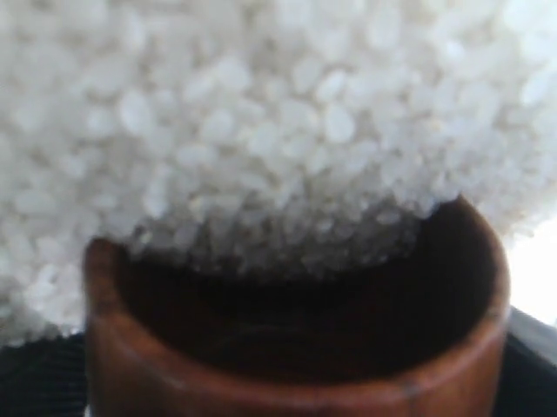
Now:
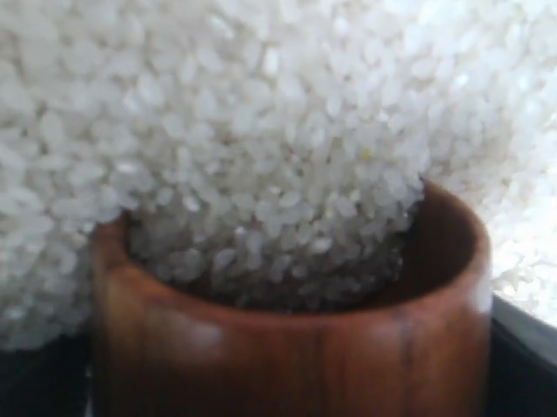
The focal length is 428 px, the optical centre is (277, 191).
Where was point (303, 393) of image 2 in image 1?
out of view
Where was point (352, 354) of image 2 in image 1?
out of view
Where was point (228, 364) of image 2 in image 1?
out of view
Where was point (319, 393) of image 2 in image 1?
out of view
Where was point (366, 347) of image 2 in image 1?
out of view
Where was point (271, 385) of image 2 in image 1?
out of view
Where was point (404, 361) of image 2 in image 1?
out of view
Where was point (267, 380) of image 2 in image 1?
out of view
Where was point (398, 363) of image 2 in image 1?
out of view
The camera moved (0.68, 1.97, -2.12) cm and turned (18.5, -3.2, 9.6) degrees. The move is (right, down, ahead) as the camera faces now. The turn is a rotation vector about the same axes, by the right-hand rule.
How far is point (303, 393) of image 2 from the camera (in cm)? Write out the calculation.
In image 1: out of view, so can't triangulate
Estimated depth ~ 6.0 cm
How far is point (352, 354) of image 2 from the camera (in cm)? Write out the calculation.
In image 1: out of view, so can't triangulate
Estimated depth ~ 5.9 cm
